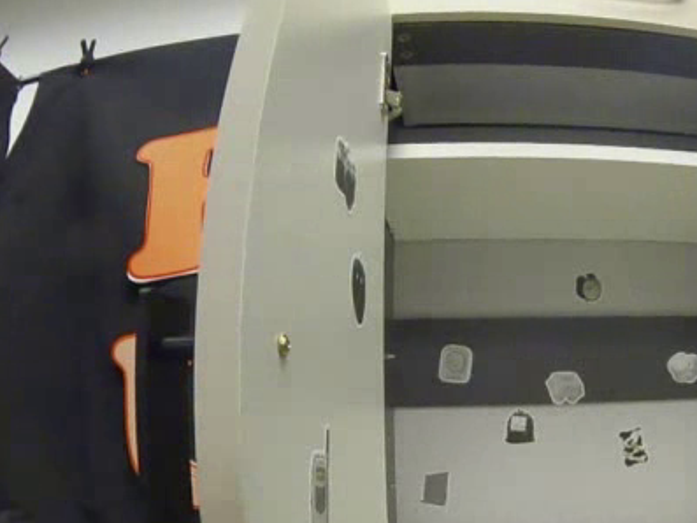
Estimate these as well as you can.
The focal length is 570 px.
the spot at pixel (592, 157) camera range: 0.444 m
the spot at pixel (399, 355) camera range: 0.701 m
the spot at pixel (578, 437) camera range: 0.628 m
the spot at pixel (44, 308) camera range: 0.881 m
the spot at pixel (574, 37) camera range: 0.519 m
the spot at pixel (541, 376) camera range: 0.661 m
